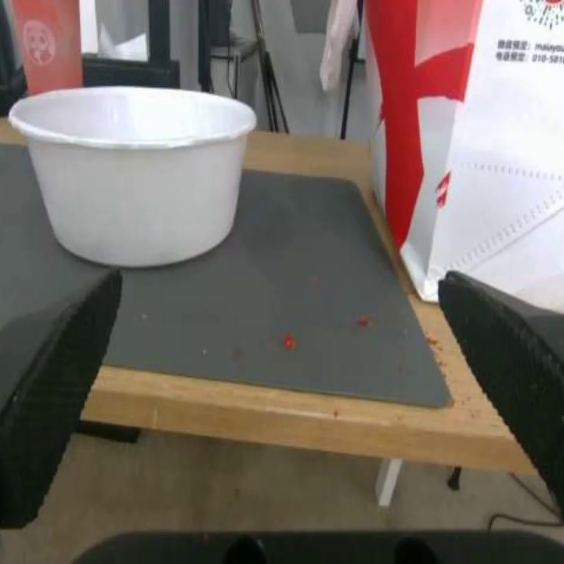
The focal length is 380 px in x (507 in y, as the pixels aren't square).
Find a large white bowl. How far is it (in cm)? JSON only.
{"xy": [133, 168], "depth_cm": 29.4}
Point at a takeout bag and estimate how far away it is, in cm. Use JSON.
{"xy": [497, 141], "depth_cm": 29.1}
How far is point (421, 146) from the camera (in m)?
0.324
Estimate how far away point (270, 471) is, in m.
1.121
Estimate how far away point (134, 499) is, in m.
1.014
